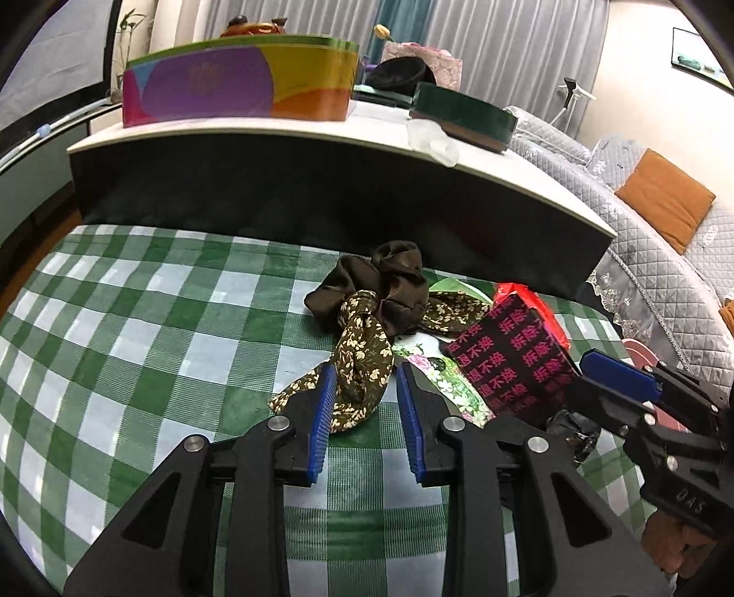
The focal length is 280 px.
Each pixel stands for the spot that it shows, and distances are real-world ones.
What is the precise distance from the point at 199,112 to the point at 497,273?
0.309m

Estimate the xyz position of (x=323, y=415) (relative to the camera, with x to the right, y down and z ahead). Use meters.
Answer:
(-0.015, 0.039, 0.088)

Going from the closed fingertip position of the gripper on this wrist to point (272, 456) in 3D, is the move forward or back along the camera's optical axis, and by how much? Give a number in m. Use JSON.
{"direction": "back", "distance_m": 0.066}

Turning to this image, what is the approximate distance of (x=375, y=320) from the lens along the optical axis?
0.146 meters

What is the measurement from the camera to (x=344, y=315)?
153mm

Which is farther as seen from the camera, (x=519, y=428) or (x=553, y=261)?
(x=553, y=261)

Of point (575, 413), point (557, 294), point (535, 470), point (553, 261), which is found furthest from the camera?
point (557, 294)

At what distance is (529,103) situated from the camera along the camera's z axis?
149.0 cm

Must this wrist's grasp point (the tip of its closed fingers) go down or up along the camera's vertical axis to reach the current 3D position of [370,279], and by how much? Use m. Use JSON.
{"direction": "up", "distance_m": 0.047}

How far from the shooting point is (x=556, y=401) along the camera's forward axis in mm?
126

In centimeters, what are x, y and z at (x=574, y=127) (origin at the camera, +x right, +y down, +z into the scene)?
(166.0, -138.0, 148.2)

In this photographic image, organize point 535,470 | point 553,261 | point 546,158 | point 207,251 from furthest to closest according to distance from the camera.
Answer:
point 546,158 → point 553,261 → point 207,251 → point 535,470

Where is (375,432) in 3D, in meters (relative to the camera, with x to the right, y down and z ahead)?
(0.005, 0.070, 0.137)

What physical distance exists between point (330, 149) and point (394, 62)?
0.527 meters

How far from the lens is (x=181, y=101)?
0.527 feet

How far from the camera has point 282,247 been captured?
0.223 metres

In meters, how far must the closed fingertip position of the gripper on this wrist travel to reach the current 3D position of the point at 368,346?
0.014

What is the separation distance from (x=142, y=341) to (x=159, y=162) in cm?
14.5

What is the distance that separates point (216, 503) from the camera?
0.184ft

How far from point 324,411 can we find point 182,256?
7.43 inches

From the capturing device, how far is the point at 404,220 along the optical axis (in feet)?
0.694

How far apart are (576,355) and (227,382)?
289 millimetres

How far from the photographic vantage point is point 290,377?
0.493 ft

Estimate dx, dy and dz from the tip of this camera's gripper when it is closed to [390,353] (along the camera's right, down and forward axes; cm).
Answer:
(1.1, -0.9, 0.2)

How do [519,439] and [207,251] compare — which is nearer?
[519,439]

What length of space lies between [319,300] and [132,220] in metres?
0.222

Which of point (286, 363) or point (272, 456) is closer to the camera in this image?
point (272, 456)
